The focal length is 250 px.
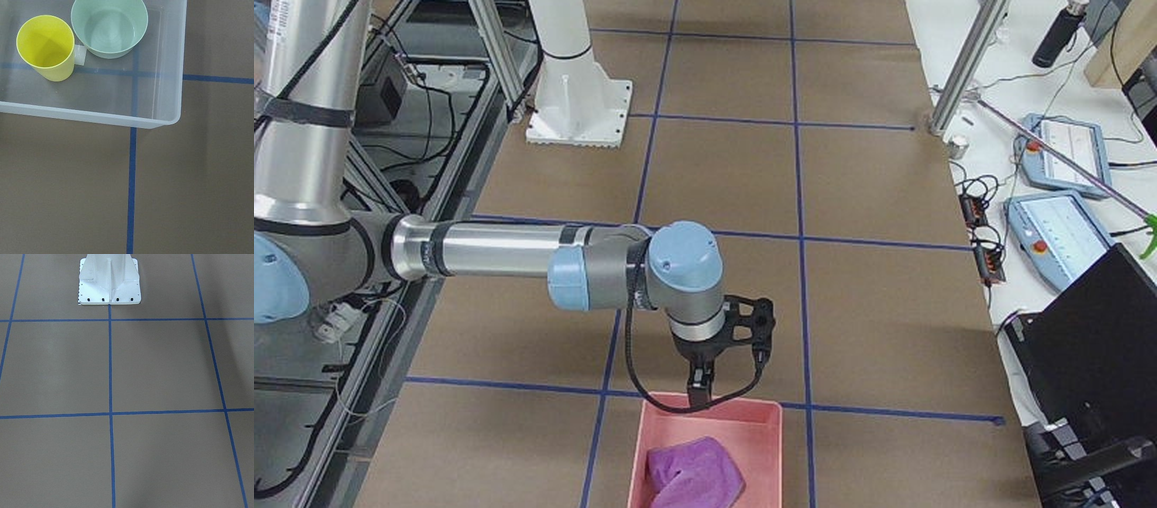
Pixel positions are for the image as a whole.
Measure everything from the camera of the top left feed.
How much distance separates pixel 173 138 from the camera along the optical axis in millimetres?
402

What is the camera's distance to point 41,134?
383 mm

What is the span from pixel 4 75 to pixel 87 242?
293 mm

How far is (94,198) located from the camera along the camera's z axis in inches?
14.83

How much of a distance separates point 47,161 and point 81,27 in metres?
0.223

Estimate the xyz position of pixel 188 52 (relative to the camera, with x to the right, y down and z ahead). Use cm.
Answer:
(10.5, -12.9, 42.7)

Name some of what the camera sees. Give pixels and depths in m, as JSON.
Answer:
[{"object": "yellow cup", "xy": [47, 46], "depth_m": 0.386}, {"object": "mint-green bowl", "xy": [109, 27], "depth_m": 0.420}]

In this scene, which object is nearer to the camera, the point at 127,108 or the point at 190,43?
the point at 127,108

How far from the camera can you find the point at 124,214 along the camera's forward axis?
0.377m

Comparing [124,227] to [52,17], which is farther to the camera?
[124,227]

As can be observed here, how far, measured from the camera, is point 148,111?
40.6 cm

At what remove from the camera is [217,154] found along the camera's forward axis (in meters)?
0.405

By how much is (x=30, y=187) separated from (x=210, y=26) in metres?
0.403

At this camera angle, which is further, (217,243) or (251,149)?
(251,149)

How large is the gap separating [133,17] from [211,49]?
0.479ft

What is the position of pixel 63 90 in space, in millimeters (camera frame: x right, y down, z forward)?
(-104, -59, 397)

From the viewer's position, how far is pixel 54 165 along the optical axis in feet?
1.241

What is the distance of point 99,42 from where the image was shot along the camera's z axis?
41.5 cm
